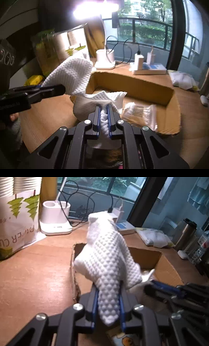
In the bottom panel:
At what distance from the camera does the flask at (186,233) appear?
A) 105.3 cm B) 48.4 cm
B
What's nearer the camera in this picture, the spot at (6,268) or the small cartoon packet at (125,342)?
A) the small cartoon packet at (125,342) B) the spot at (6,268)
A
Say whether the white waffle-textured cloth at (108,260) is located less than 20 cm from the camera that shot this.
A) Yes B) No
A
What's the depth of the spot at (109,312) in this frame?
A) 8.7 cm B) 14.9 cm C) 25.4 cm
A
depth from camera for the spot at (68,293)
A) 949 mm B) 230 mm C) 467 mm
B
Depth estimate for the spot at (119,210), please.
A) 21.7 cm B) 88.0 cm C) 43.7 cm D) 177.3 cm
C
